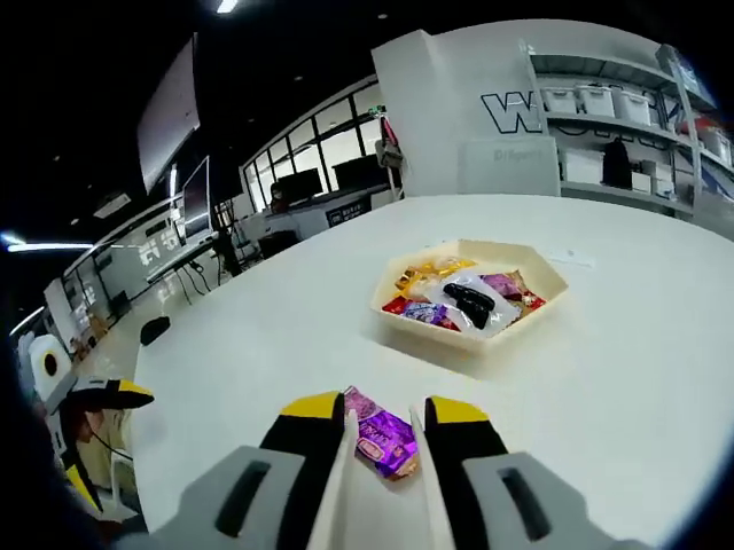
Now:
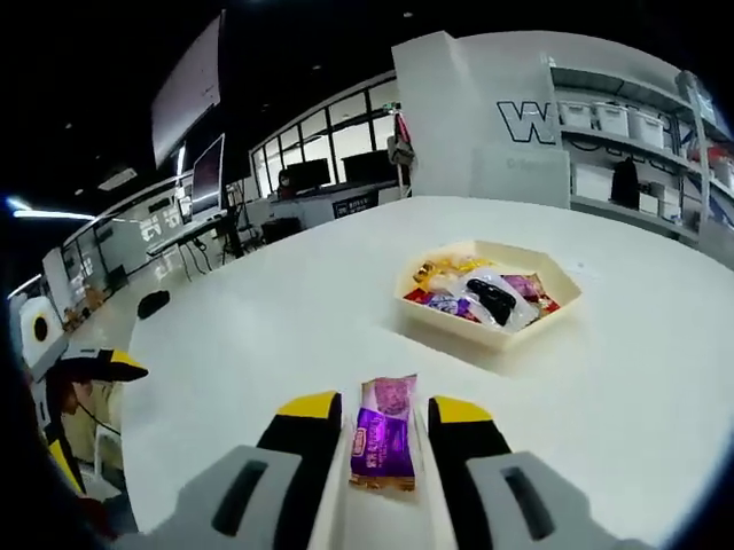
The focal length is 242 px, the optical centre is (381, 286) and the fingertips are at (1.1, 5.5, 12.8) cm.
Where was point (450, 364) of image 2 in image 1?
[431, 373]
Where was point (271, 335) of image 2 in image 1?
[264, 352]
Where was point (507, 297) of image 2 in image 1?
[485, 299]
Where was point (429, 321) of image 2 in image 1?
[408, 330]
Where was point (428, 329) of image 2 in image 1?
[409, 338]
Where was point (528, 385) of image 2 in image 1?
[510, 387]
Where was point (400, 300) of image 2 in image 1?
[378, 312]
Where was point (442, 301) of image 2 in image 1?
[418, 310]
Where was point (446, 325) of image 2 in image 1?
[424, 334]
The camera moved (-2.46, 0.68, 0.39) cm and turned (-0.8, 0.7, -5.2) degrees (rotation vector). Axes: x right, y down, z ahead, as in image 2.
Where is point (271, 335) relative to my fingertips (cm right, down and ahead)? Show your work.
In image 1: (264, 352)
Lens distortion: too large to triangulate
Depth ~ 24.9 cm
Right of the camera ~ -12.4 cm
Down from the camera ~ 5.5 cm
Offset = (right, down, depth) - fingertips = (-12.4, 5.5, 24.9) - (1.1, 5.5, 12.8) = (-13.5, 0.0, 12.1) cm
Between the fingers? no
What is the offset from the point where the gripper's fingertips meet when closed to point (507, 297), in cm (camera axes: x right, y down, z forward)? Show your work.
In image 1: (485, 299)
Lens distortion: too large to triangulate
Depth ~ 18.8 cm
Right of the camera ~ 10.8 cm
Down from the camera ~ 0.9 cm
Offset = (right, down, depth) - fingertips = (10.8, 0.9, 18.8) - (1.1, 5.5, 12.8) = (9.7, -4.6, 6.0) cm
Between the fingers? no
